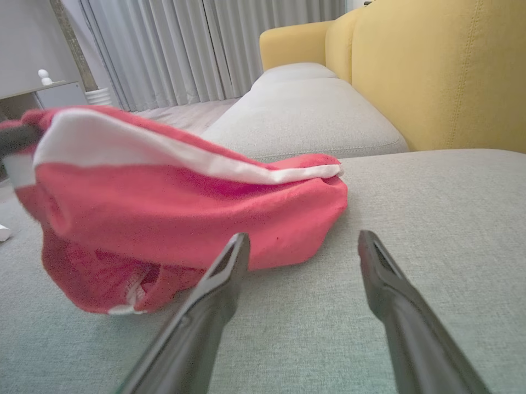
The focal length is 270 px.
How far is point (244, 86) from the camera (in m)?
3.384
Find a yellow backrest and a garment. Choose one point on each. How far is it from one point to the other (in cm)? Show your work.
Yellow backrest: at (478, 70), depth ≈ 47.5 cm
Garment: at (139, 195), depth ≈ 17.8 cm
Offset across the image ≈ 49.8 cm
Depth offset = 47.5 - 17.8 = 29.7 cm
Total distance = √(offset across the image² + depth offset²) = √(49.8² + 29.7²) = 58.0 cm
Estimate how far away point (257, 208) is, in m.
0.206
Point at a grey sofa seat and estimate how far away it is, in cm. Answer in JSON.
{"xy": [517, 244], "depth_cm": 22.2}
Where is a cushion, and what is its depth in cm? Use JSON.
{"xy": [298, 116], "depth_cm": 71.4}
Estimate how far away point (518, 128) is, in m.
0.517
